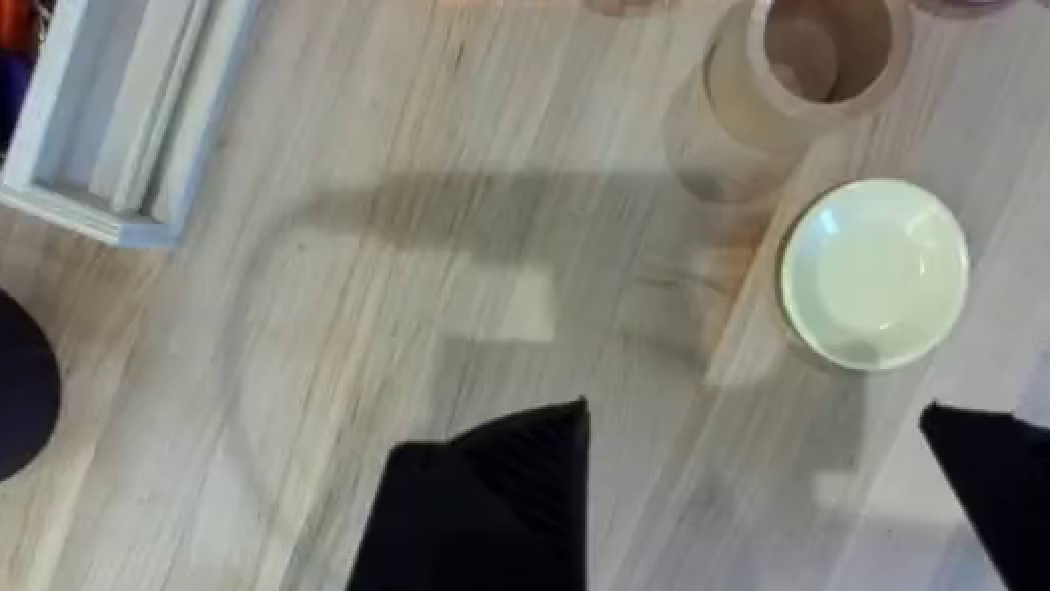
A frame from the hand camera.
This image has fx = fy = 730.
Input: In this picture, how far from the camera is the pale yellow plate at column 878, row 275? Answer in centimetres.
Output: 31.3 centimetres
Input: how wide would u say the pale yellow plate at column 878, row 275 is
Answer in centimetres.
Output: 8.2 centimetres
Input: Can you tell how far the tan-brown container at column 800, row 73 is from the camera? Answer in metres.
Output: 0.300 metres
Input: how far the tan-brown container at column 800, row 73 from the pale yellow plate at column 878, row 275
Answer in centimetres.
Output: 9.1 centimetres
